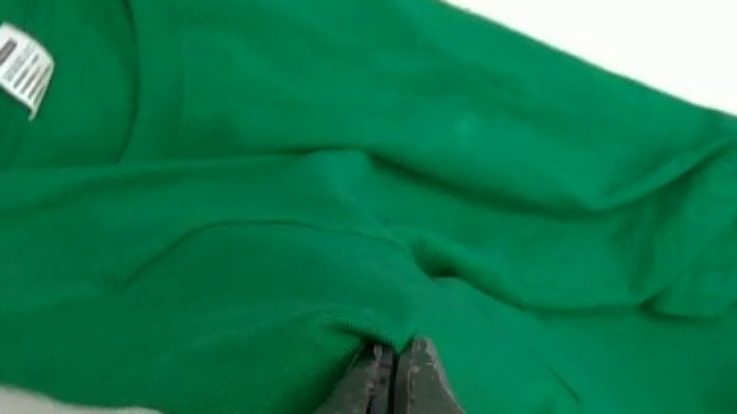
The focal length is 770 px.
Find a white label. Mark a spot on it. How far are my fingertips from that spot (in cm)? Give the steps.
Where the fingertips would meet: at (401, 346), depth ≈ 14.8 cm
White label: at (12, 60), depth ≈ 32.2 cm
Ahead = object depth − fingertip depth = 32.2 − 14.8 = 17.4 cm
Right of the fingertips ≈ -17.4 cm
Down from the fingertips ≈ -9.2 cm
Total distance = √(ahead² + right² + down²) = √(17.4² + (-17.4)² + (-9.2)²) = 26.3 cm
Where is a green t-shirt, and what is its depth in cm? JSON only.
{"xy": [284, 162], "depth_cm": 35.6}
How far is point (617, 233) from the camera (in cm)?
48.7
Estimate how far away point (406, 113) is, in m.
0.417
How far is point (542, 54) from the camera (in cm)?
48.3
